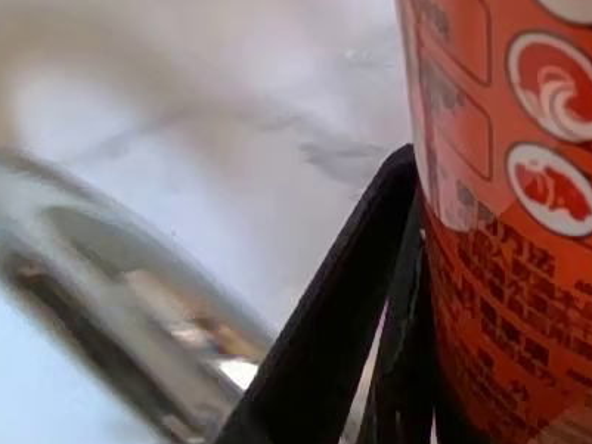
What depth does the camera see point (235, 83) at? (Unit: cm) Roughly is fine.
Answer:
I'd estimate 47 cm.
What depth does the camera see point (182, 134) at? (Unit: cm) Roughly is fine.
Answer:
I'd estimate 47 cm.
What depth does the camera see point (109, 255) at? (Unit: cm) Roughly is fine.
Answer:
I'd estimate 26 cm.
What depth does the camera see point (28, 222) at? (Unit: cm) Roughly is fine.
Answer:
I'd estimate 27 cm.
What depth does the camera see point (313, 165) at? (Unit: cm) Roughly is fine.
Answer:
I'd estimate 52 cm.
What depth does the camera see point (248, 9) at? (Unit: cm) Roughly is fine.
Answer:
I'd estimate 46 cm.
